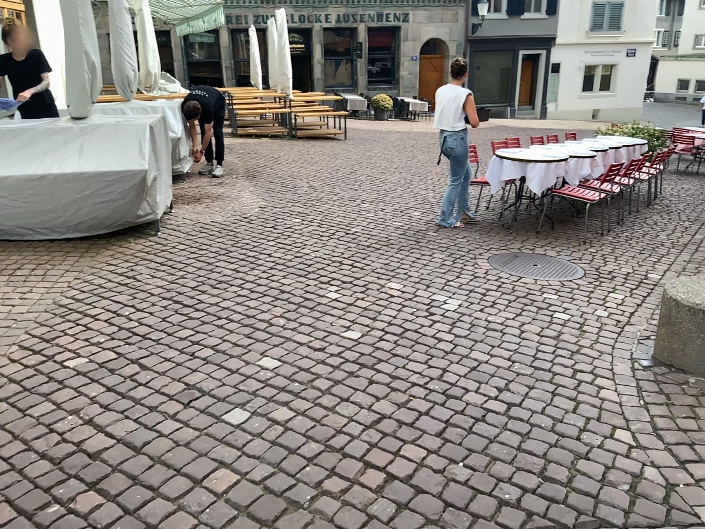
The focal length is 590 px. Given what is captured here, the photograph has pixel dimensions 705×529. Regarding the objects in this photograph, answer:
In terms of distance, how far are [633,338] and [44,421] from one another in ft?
10.3

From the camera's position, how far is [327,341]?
322 cm

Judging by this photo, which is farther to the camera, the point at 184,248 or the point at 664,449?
the point at 184,248

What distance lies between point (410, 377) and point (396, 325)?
662 mm

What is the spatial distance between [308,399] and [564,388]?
125cm

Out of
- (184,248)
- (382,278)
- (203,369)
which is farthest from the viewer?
(184,248)

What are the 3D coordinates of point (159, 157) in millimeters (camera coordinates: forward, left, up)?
(4938, 1570, 905)

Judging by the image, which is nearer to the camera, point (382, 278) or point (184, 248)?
point (382, 278)

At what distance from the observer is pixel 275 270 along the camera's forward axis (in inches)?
172

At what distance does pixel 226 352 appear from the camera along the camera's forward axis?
9.94 ft

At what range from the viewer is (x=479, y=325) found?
3588 millimetres

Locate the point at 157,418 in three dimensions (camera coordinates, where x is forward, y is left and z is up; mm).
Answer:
(2422, 781, -634)

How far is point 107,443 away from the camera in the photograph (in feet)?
7.38

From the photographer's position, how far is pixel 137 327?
3285 millimetres

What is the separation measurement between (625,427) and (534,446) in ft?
1.58

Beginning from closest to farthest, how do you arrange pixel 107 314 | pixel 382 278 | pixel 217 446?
1. pixel 217 446
2. pixel 107 314
3. pixel 382 278

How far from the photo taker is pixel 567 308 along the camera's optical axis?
3.95 m

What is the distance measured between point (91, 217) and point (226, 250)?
1.13 m

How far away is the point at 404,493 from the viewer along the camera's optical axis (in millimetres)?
2057

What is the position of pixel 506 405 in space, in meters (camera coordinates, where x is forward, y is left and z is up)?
(2.67, -0.73, -0.64)

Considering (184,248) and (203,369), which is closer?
(203,369)

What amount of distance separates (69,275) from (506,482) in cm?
328

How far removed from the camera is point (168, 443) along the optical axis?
226cm
